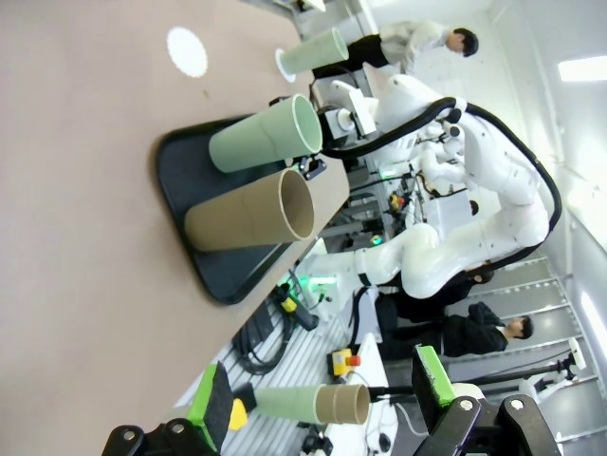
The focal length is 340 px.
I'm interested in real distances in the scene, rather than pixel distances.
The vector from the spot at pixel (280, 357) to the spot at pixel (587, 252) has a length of 367 cm.
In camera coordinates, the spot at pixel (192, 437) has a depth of 8 cm.
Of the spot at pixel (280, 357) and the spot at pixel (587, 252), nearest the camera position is the spot at pixel (280, 357).
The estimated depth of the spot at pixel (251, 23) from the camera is 63 cm.
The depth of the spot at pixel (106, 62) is 32 cm.
